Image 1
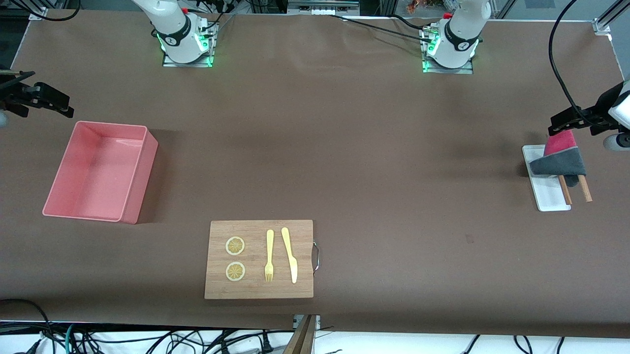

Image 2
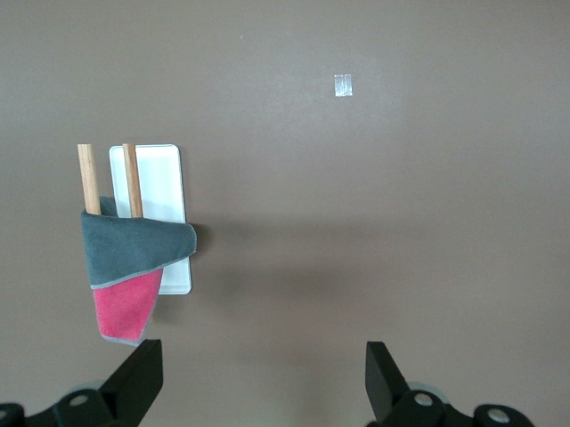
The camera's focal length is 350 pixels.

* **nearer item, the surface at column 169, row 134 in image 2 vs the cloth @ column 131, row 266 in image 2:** The cloth @ column 131, row 266 in image 2.
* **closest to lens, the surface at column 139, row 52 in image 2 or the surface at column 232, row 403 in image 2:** The surface at column 139, row 52 in image 2.
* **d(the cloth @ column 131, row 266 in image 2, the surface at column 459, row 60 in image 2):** 534 mm.
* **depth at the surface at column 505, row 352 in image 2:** 575 mm.
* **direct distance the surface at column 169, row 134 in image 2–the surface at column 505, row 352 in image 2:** 653 mm.
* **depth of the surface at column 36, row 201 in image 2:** 550 mm.
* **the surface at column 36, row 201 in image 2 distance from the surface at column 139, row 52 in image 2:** 289 mm.
